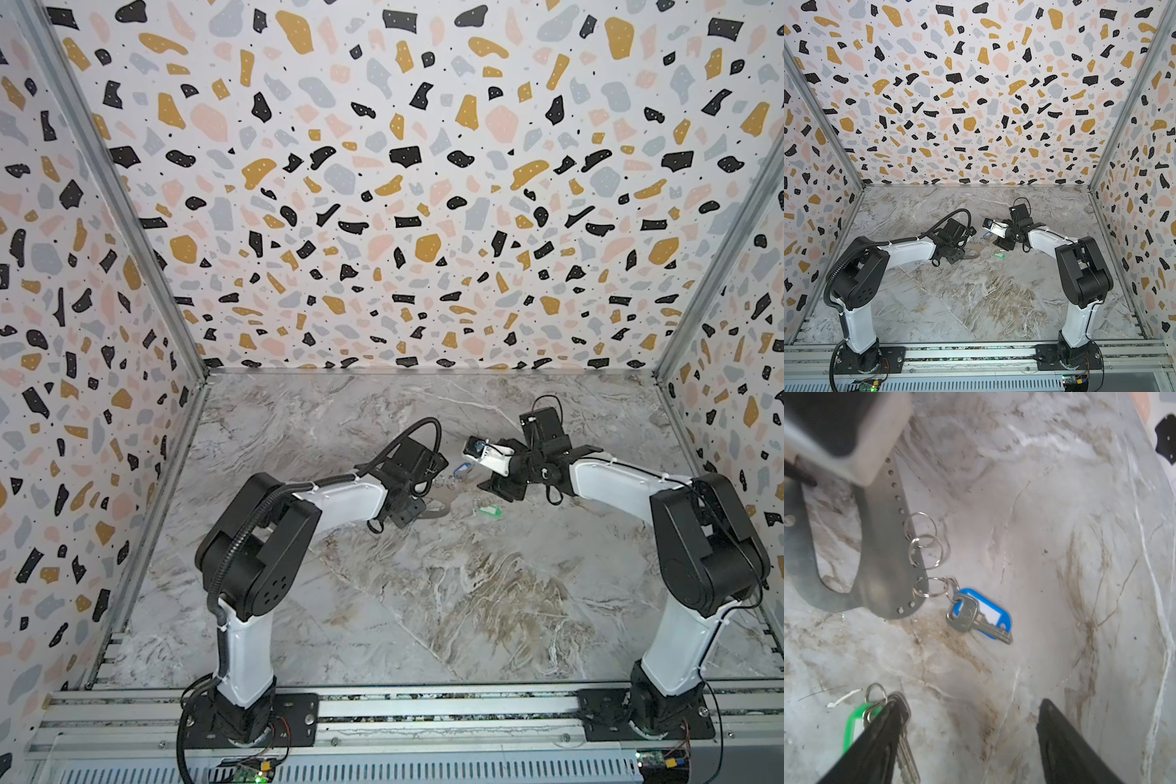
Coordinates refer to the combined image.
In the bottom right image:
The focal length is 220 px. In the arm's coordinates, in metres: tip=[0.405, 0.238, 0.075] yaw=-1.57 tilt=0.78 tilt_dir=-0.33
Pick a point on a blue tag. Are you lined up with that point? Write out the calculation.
Blue tag: pixel (980, 613)
Spot straight below the gripper: (940, 689)
Gap right in the image ≈ 0.027 m
Gap up in the image ≈ 0.048 m
Image right, in the arm's axes = (cos(yaw), sin(yaw)) = (cos(-1.57), sin(-1.57)) = (0.001, -1.000)
Image up, in the arm's axes = (-sin(yaw), cos(yaw)) = (1.000, 0.001)
Move = gap right × image right + gap up × image up = 0.027 × (0.001, -1.000) + 0.048 × (1.000, 0.001) = (0.048, -0.027) m
New position = tip + move = (0.405, 0.238) + (0.048, -0.027) = (0.453, 0.211) m
Length of the move = √(0.048² + (-0.027)²) = 0.055 m
Lined up (within 0.02 m)? 0.055 ≥ 0.02, so no
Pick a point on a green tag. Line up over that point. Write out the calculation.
Green tag: pixel (854, 726)
Spot straight below the gripper: (940, 689)
Gap right in the image ≈ -0.050 m
Gap up in the image ≈ -0.016 m
Image right, in the arm's axes = (cos(yaw), sin(yaw)) = (cos(-1.57), sin(-1.57)) = (0.001, -1.000)
Image up, in the arm's axes = (-sin(yaw), cos(yaw)) = (1.000, 0.001)
Move = gap right × image right + gap up × image up = -0.050 × (0.001, -1.000) + (-0.016) × (1.000, 0.001) = (-0.016, 0.050) m
New position = tip + move = (0.405, 0.238) + (-0.016, 0.050) = (0.389, 0.288) m
Length of the move = √((-0.016)² + 0.050²) = 0.052 m
Lined up before moving (within 0.02 m)? 0.052 ≥ 0.02, so no
